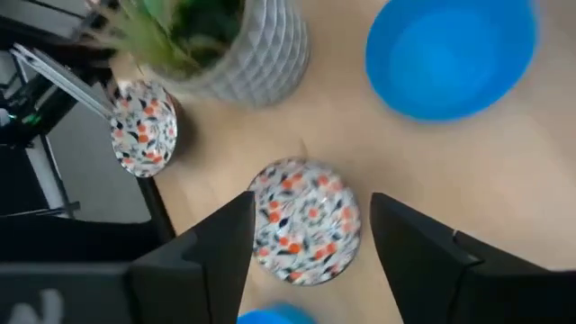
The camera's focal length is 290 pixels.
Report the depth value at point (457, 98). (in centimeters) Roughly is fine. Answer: 27
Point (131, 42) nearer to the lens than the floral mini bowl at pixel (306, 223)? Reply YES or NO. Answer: YES
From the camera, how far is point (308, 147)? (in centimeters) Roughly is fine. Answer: 33
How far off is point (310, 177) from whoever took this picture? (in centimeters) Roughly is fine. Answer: 31
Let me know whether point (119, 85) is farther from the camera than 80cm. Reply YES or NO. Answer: NO
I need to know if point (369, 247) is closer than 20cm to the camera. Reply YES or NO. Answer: NO
